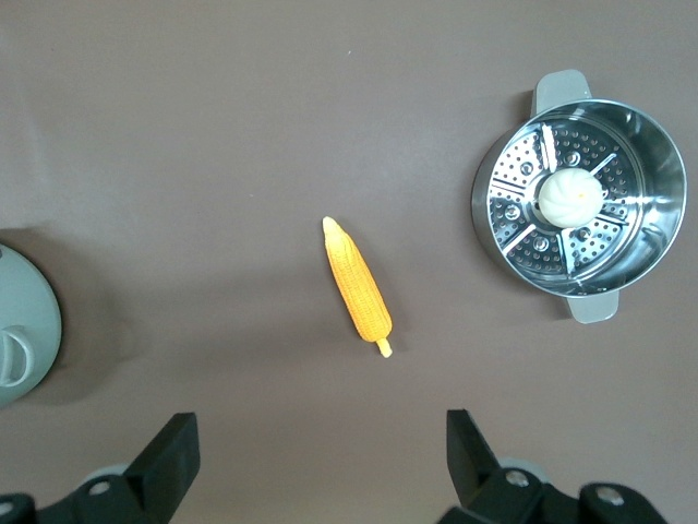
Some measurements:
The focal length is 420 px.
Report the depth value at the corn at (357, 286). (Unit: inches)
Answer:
Somewhere near 22.3 in.
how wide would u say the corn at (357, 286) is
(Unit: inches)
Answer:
About 1.8 in, judging by the image.
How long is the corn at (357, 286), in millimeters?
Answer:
Maybe 213 mm.
